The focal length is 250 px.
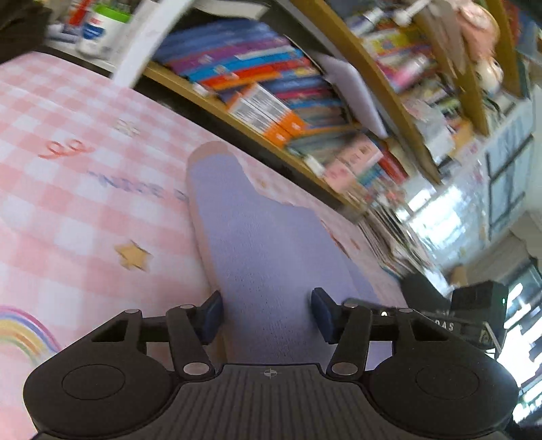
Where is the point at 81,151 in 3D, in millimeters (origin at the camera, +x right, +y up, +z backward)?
(-180, 78, -180)

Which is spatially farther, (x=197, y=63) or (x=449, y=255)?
(x=449, y=255)

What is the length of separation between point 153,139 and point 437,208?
1.780 metres

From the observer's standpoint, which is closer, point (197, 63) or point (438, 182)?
point (197, 63)

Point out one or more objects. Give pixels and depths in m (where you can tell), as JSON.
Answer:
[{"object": "pink checked cartoon tablecloth", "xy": [68, 190], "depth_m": 0.148}, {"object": "soft lilac fleece garment", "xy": [264, 244]}]

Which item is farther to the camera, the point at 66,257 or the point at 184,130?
the point at 184,130

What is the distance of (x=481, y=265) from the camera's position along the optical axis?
286.6 centimetres

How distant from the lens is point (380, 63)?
1.573 feet

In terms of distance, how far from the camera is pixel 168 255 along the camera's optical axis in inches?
7.51

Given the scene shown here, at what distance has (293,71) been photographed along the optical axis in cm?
46.8

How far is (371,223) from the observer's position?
2.405 ft

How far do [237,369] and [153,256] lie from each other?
14.5 cm

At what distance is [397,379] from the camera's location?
0.050m

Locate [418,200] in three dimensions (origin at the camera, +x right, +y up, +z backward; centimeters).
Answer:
(55.5, 12.5, -83.3)

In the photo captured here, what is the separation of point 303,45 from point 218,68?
21.9cm

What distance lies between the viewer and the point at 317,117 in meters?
0.564

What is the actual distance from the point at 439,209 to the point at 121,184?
1.869m

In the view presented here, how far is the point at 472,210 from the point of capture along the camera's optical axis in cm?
166.5
